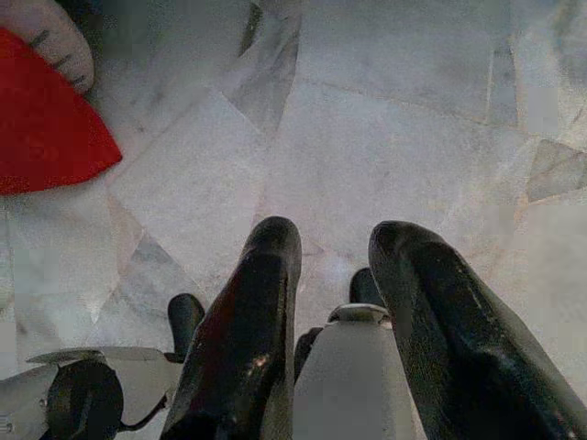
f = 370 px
Tell me how far into the scene the surface at (148, 79) sits, measured from the camera.
=> approx. 0.732 m
At what distance from the camera does the pillow at pixel (45, 129) appear?
=> approx. 0.634 m
Could you work out the distance between the pillow at pixel (45, 129) and the surface at (12, 122)?
=> approx. 0.053 m
